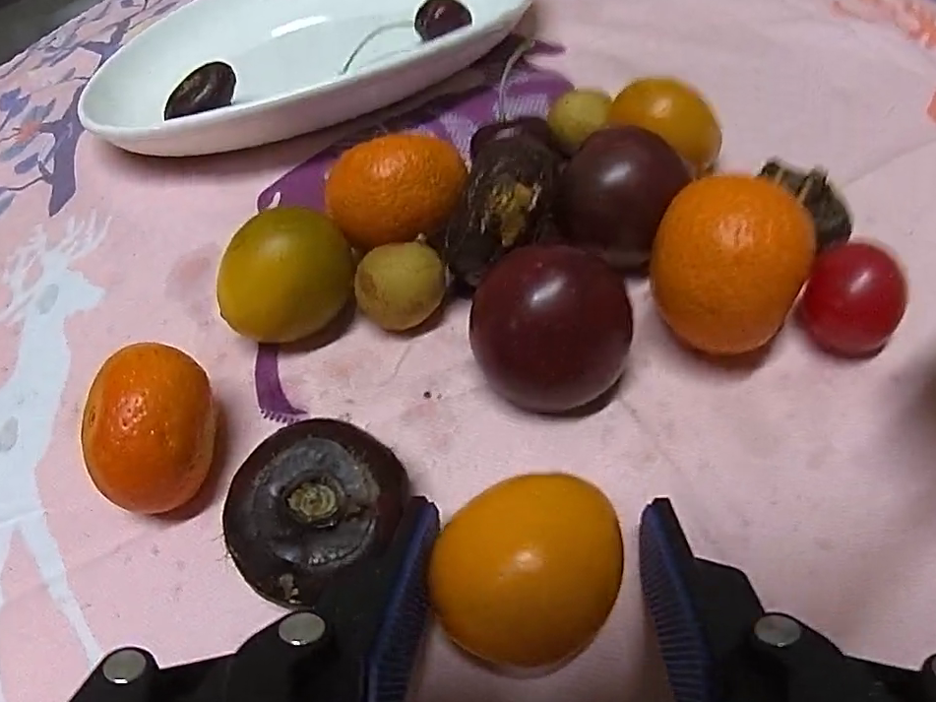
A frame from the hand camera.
Operator: To move the white plate near 291,24 farther from the middle of the picture, which way would it have to go, right or left?
A: left
B: right
Robot: A
Operator: If the orange fruit near 734,241 is tapped gently on its left side as the camera sees it, so it shifts a bit, are the dark fruit near 548,317 and the orange fruit near 734,241 closer together or further apart afterwards?
A: further apart
B: closer together
Robot: A
Operator: For an arm entering from the right edge of the camera's view, which of the orange fruit near 734,241 or the dark fruit near 548,317 is first in line?
A: the orange fruit
B: the dark fruit
Robot: A
